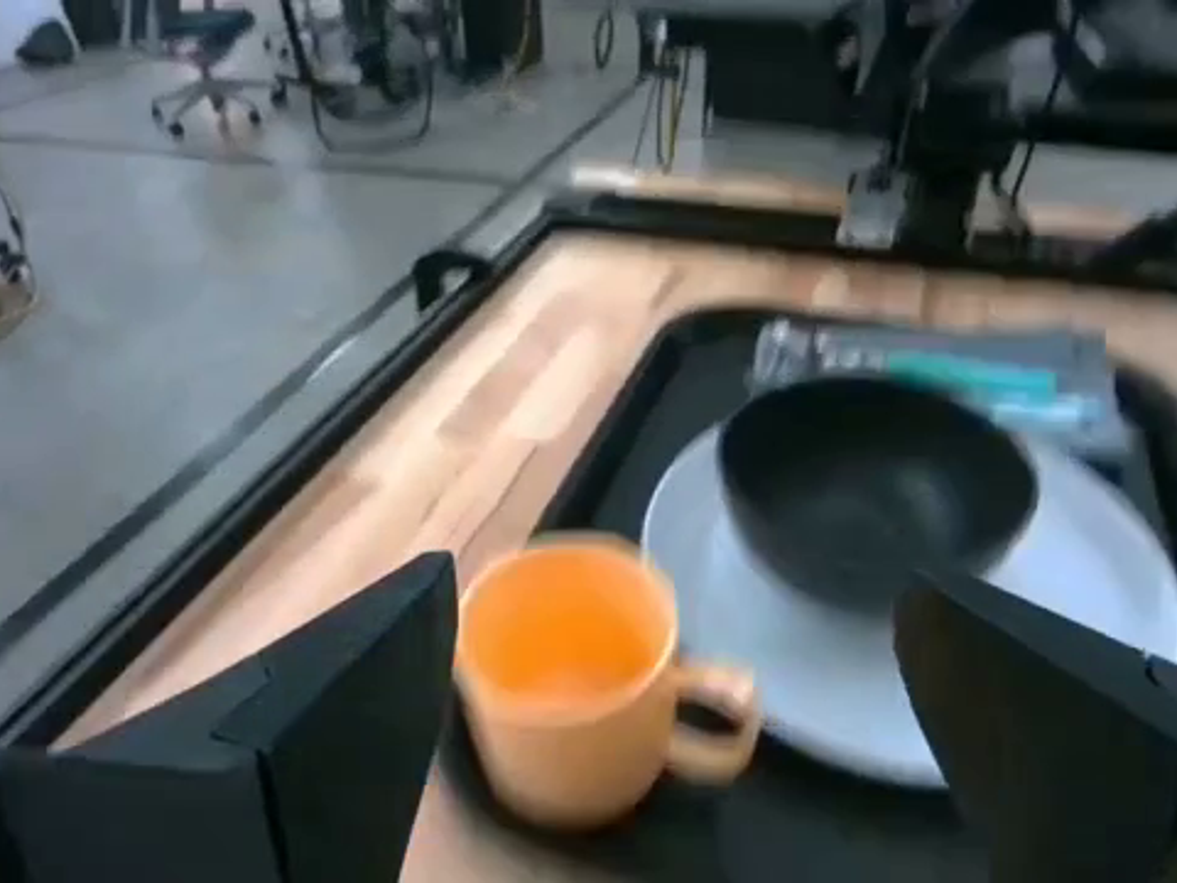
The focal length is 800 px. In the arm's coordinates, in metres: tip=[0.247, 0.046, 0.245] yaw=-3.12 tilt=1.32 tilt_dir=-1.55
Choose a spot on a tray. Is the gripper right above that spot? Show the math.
Tray: pixel (641, 420)
Where the gripper would land: below the picture
Error right in the picture ≈ 0.012 m
Error up in the picture ≈ 0.384 m
Picture right, in the arm's axes = (cos(yaw), sin(yaw)) = (cos(-3.12), sin(-3.12)) = (-1.000, -0.022)
Picture up, in the arm's axes = (-sin(yaw), cos(yaw)) = (0.022, -1.000)
Move = error right * picture right + error up * picture up = 0.012 * (-1.000, -0.022) + 0.384 * (0.022, -1.000) = (-0.004, -0.384) m
Target = tip + move = (0.247, 0.046) + (-0.004, -0.384) = (0.243, -0.338) m
Length of the move = sqrt((-0.004)^2 + (-0.384)^2) = 0.384 m
Lined up (within 0.02 m)? 0.384 >= 0.02, so no
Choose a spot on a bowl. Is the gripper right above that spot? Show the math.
Bowl: pixel (876, 486)
Where the gripper would land: below the picture
Error right in the picture ≈ 0.140 m
Error up in the picture ≈ 0.278 m
Picture right, in the arm's axes = (cos(yaw), sin(yaw)) = (cos(-3.12), sin(-3.12)) = (-1.000, -0.022)
Picture up, in the arm's axes = (-sin(yaw), cos(yaw)) = (0.022, -1.000)
Move = error right * picture right + error up * picture up = 0.140 * (-1.000, -0.022) + 0.278 * (0.022, -1.000) = (-0.134, -0.281) m
Target = tip + move = (0.247, 0.046) + (-0.134, -0.281) = (0.113, -0.235) m
Length of the move = sqrt((-0.134)^2 + (-0.281)^2) = 0.311 m
Lined up (within 0.02 m)? 0.311 >= 0.02, so no
